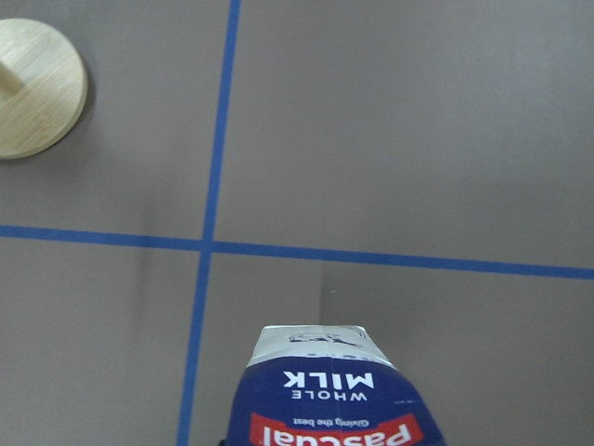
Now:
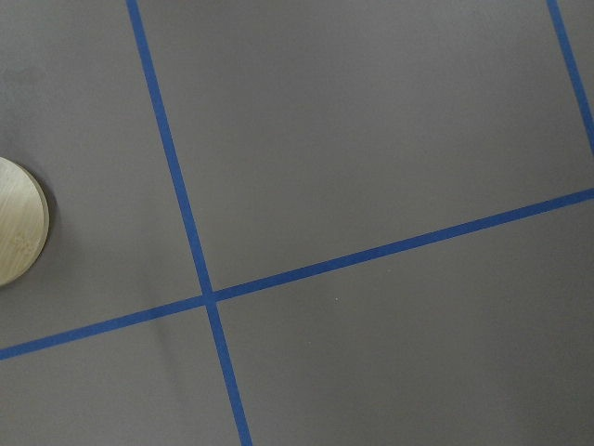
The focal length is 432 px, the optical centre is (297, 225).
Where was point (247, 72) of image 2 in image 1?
[325, 46]
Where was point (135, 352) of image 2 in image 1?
[111, 273]
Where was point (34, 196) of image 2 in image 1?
[77, 83]
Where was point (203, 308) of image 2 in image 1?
[197, 253]
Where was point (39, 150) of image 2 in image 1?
[99, 45]
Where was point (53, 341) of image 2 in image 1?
[34, 231]
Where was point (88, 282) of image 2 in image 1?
[94, 186]
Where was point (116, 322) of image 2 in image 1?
[105, 236]
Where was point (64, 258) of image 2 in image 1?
[80, 154]
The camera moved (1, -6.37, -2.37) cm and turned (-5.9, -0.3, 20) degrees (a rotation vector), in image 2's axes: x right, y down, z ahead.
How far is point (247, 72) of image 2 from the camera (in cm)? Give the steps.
Same point in image 1: (325, 46)
Lens distortion: small
With the camera's turn undone = (325, 46) rotated by (5.9, 0.3, -20) degrees = (255, -7)
Parallax in y = -7 − 72 = -79 px
Pixels from centre = -7 − 225 = -232 px
Depth = (focal length × move down − pixels from centre × move ahead) ÷ parallax = (432 × (-6.37) − (-232) × (-2.37)) ÷ (-79) = (-2751.84 − 549.84) ÷ (-79) = -3301.68 ÷ (-79) = 41.8 cm
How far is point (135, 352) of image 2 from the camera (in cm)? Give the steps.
Same point in image 1: (111, 273)
Lens distortion: small
With the camera's turn undone = (111, 273) rotated by (5.9, 0.3, -20) degrees = (136, 288)
Parallax in y = 288 − 352 = -64 px
Pixels from centre = 288 − 225 = 63 px
Depth = (focal length × move down − pixels from centre × move ahead) ÷ parallax = (432 × (-6.37) − 63 × (-2.37)) ÷ (-64) = (-2751.84 − (-149.31)) ÷ (-64) = -2602.53 ÷ (-64) = 40.7 cm
